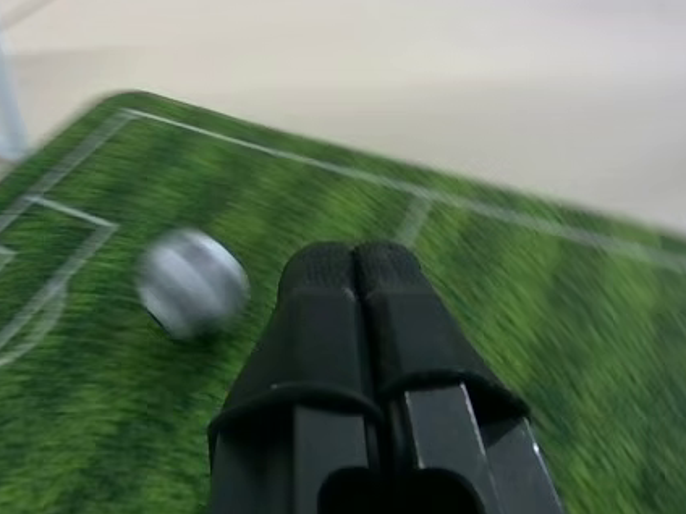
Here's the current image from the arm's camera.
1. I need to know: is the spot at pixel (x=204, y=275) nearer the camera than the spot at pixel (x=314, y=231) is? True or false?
True
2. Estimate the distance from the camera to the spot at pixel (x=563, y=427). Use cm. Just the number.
13.5
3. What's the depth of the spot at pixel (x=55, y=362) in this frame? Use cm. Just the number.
14.6
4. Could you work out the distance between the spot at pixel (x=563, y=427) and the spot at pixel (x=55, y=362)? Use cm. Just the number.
11.3
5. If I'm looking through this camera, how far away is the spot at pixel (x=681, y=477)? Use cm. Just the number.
12.7
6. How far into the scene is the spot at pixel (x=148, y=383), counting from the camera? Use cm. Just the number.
14.1
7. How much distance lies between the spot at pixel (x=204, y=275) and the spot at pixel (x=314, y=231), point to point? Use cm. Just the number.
4.3
